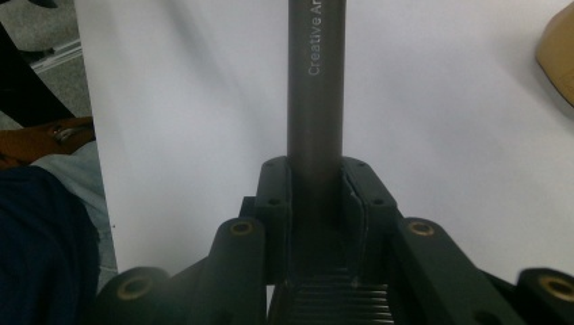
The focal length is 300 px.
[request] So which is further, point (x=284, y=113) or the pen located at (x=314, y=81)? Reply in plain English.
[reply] Farther: point (x=284, y=113)
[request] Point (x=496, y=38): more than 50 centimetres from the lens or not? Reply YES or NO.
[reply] NO
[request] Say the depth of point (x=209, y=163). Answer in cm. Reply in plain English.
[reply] That's 20.1 centimetres.
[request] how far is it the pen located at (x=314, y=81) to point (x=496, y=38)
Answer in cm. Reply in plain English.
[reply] That's roughly 21.3 centimetres.
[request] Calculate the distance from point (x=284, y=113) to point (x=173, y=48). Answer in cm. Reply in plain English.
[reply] approx 11.3 centimetres
